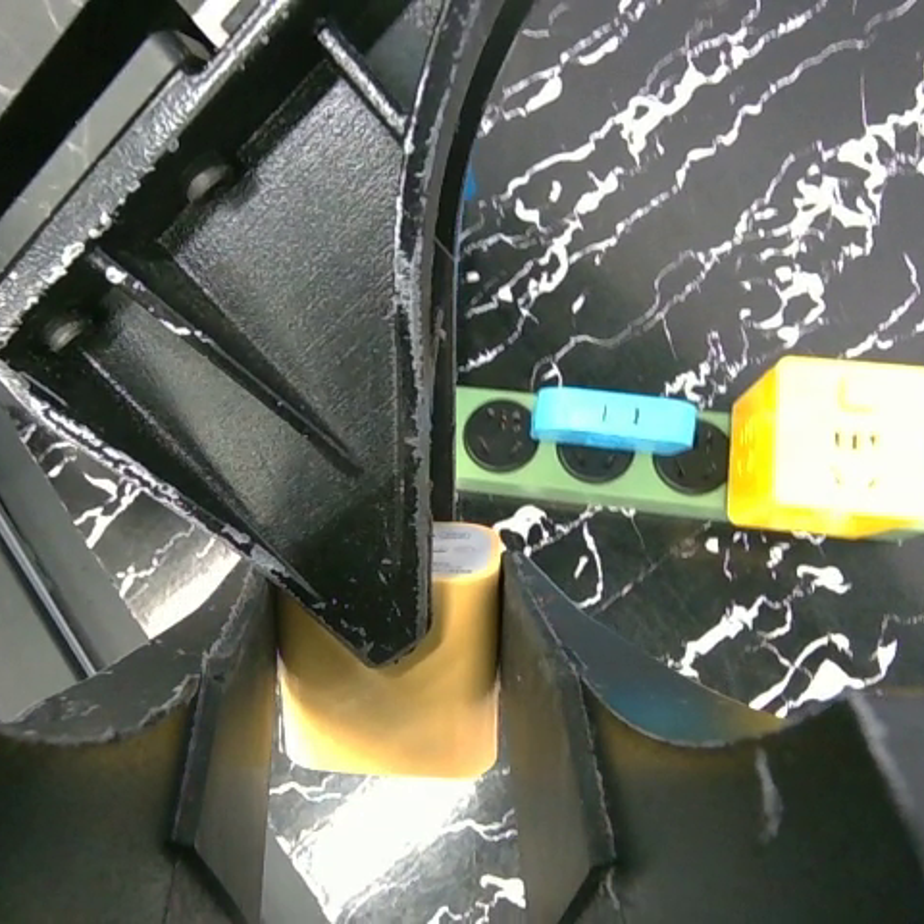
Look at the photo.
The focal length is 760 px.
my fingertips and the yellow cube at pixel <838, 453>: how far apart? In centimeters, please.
21.5
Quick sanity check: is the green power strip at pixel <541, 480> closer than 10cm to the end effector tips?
No
